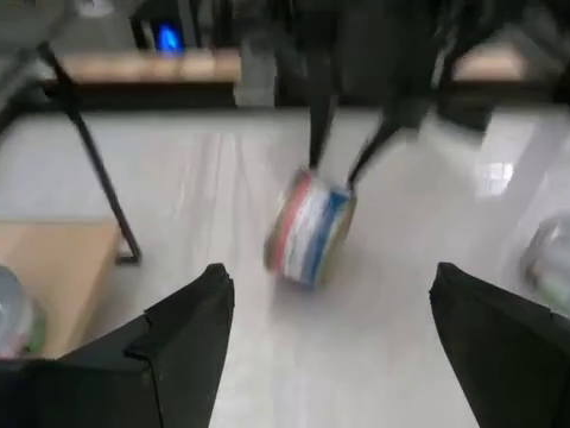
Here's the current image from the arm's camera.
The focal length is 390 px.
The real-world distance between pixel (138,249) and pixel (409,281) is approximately 22.9 cm.
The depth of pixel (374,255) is 33.0 cm.
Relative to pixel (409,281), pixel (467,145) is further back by 12.7 cm.
